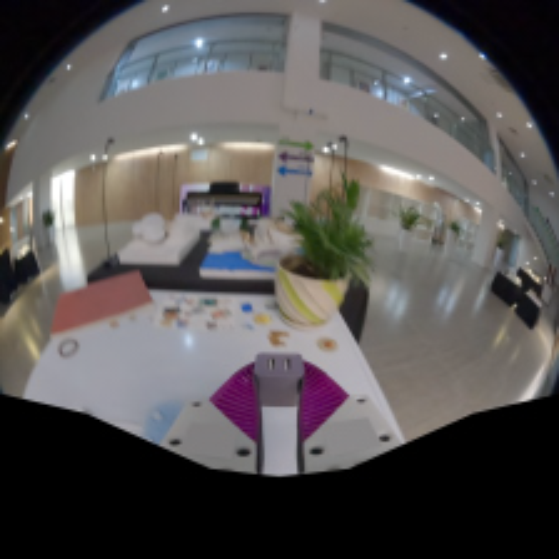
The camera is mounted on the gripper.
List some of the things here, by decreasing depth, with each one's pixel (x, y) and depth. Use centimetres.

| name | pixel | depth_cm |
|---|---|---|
| potted green plant | [452, 233] | 471.4 |
| potted green plant | [410, 218] | 421.2 |
| blue cloth | [230, 260] | 87.7 |
| black stand | [111, 260] | 80.8 |
| potted green plant | [335, 248] | 44.0 |

